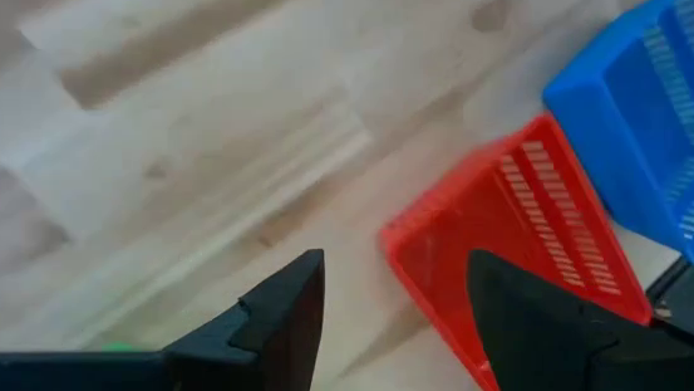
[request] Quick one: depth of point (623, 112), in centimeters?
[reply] 28.5 centimetres
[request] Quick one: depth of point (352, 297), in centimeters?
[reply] 24.0 centimetres
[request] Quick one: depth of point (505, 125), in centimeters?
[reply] 26.0 centimetres
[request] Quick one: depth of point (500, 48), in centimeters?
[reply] 25.2 centimetres
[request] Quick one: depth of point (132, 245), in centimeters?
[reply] 20.1 centimetres
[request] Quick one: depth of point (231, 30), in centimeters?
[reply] 20.4 centimetres
